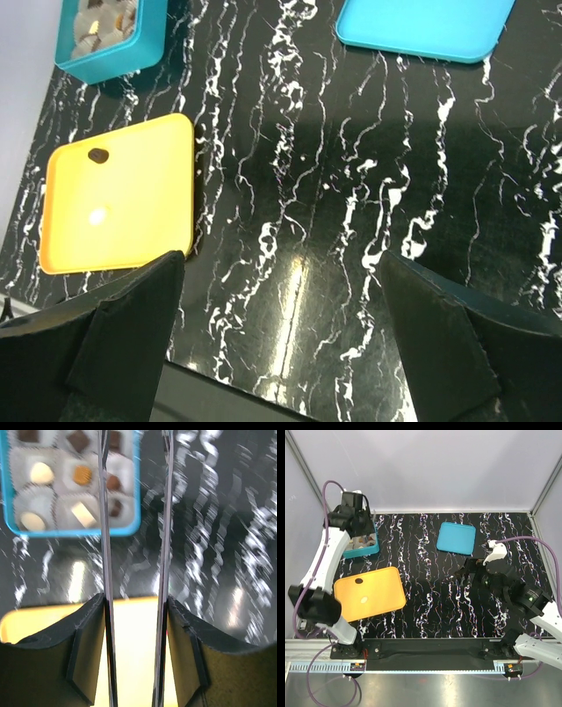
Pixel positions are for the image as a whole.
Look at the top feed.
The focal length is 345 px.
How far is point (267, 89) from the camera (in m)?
0.47
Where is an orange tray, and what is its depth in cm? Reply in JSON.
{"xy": [119, 207], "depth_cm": 53.1}
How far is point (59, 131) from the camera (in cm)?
62.8
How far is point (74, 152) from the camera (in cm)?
59.6
